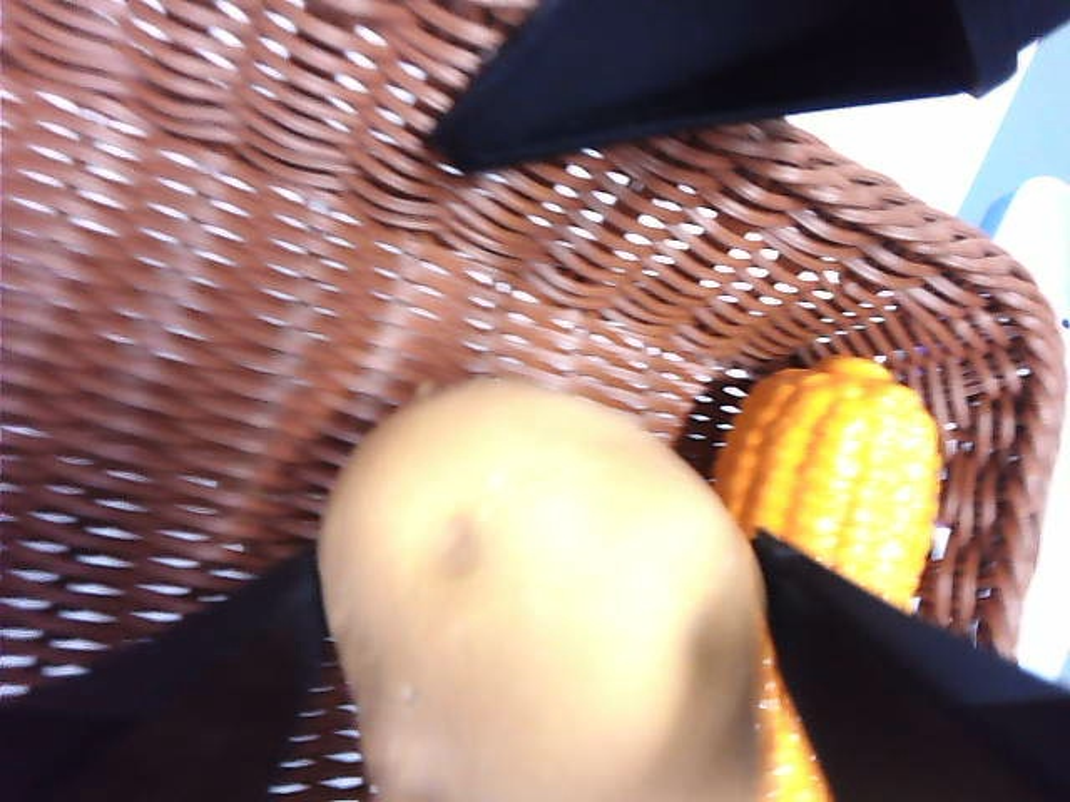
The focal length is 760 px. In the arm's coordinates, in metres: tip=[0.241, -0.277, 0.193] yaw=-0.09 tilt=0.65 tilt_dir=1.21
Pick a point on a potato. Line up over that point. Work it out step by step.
Potato: at (544, 604)
Going straight down, the gripper lands at: (547, 555)
Offset right in the picture ≈ -0.008 m
Offset up in the picture ≈ -0.008 m
Picture right, in the arm's axes = (cos(yaw), sin(yaw)) = (cos(-0.09), sin(-0.09)) = (0.996, -0.090)
Picture up, in the arm's axes = (-sin(yaw), cos(yaw)) = (0.090, 0.996)
Move = offset right × picture right + offset up × picture up = -0.008 × (0.996, -0.090) + (-0.008) × (0.090, 0.996) = (-0.009, -0.007) m
Target = tip + move = (0.241, -0.277) + (-0.009, -0.007) = (0.232, -0.284) m
Distance to move = √((-0.009)² + (-0.007)²) = 0.011 m
Lined up before moving (within 0.02 m)? 0.011 < 0.02, so yes
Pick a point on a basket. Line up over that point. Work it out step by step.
Basket: at (203, 335)
Going straight down, the gripper lands at: (547, 555)
Offset right in the picture ≈ -0.069 m
Offset up in the picture ≈ 0.049 m
Picture right, in the arm's axes = (cos(yaw), sin(yaw)) = (cos(-0.09), sin(-0.09)) = (0.996, -0.090)
Picture up, in the arm's axes = (-sin(yaw), cos(yaw)) = (0.090, 0.996)
Move = offset right × picture right + offset up × picture up = -0.069 × (0.996, -0.090) + 0.049 × (0.090, 0.996) = (-0.064, 0.055) m
Target = tip + move = (0.241, -0.277) + (-0.064, 0.055) = (0.177, -0.222) m
Distance to move = √((-0.064)² + 0.055²) = 0.084 m
Lined up before moving (within 0.02 m)? 0.084 ≥ 0.02, so no
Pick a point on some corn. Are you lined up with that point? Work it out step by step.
Corn: at (845, 470)
Going straight down, the gripper lands at: (547, 555)
Offset right in the picture ≈ 0.081 m
Offset up in the picture ≈ 0.024 m
Picture right, in the arm's axes = (cos(yaw), sin(yaw)) = (cos(-0.09), sin(-0.09)) = (0.996, -0.090)
Picture up, in the arm's axes = (-sin(yaw), cos(yaw)) = (0.090, 0.996)
Move = offset right × picture right + offset up × picture up = 0.081 × (0.996, -0.090) + 0.024 × (0.090, 0.996) = (0.083, 0.017) m
Target = tip + move = (0.241, -0.277) + (0.083, 0.017) = (0.324, -0.260) m
Distance to move = √(0.083² + 0.017²) = 0.085 m
Lined up (within 0.02 m)? 0.085 ≥ 0.02, so no
